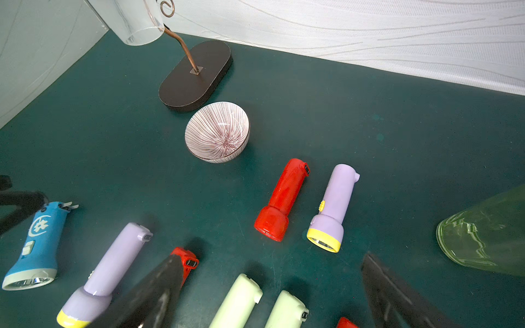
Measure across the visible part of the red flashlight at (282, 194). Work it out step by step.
True size ≈ 12.3 cm
Edge pixels: (266, 236), (297, 159)
Size in the image = √((297 − 266)² + (236 − 159)²) = 83 px
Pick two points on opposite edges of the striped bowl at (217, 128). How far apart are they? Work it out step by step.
True size ≈ 11.5 cm
Edge pixels: (205, 160), (230, 102)
Size in the image = √((230 − 205)² + (160 − 102)²) = 63 px
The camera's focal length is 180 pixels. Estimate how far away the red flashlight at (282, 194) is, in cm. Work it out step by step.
Depth = focal length × true size ÷ size in the image = 180 × 12.3 ÷ 83 = 26.7 cm
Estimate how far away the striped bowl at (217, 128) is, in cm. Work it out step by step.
Depth = focal length × true size ÷ size in the image = 180 × 11.5 ÷ 63 = 32.9 cm
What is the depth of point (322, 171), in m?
0.33
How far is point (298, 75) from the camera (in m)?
0.45
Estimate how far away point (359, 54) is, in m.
0.44
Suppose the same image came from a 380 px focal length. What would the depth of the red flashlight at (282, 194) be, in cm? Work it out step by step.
Depth = focal length × true size ÷ size in the image = 380 × 12.3 ÷ 83 = 56.3 cm
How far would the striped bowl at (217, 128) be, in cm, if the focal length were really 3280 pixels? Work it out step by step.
Depth = focal length × true size ÷ size in the image = 3280 × 11.5 ÷ 63 = 598.7 cm
